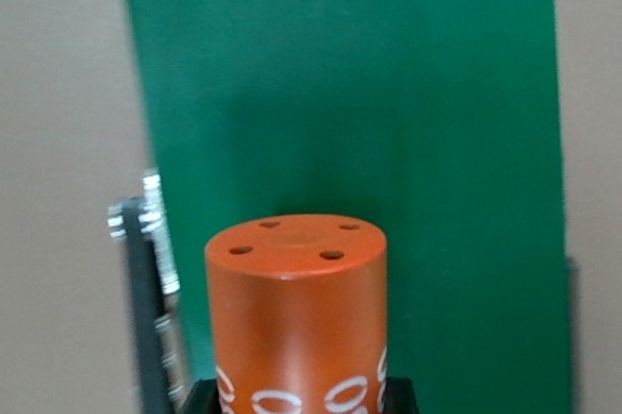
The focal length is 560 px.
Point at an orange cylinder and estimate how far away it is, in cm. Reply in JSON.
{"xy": [297, 281], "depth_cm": 12.8}
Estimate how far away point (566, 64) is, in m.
0.27
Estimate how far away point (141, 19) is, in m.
0.19
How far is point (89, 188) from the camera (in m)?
0.27
